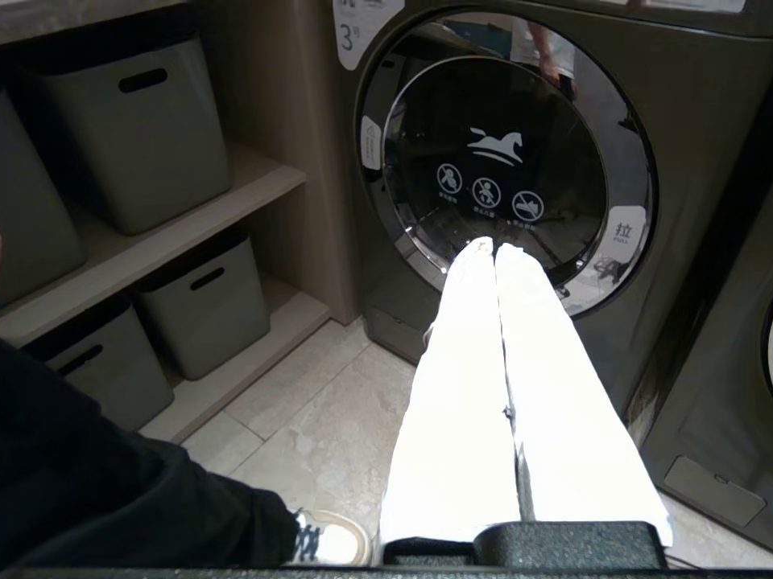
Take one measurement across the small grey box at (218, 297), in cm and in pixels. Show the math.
True span ≈ 24.0 cm
Opposite edges: (158, 337), (257, 273)
Apparent span = sqrt((257 - 158)^2 + (337 - 273)^2) = 118 px
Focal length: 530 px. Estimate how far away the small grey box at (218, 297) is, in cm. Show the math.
Depth = focal length * true span / apparent span = 530 * 24.0 / 118 = 107.8 cm
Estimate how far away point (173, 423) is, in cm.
112.3
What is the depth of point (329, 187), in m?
1.12
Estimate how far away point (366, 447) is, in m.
1.16
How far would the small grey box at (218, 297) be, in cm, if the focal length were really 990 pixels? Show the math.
Depth = focal length * true span / apparent span = 990 * 24.0 / 118 = 201.4 cm
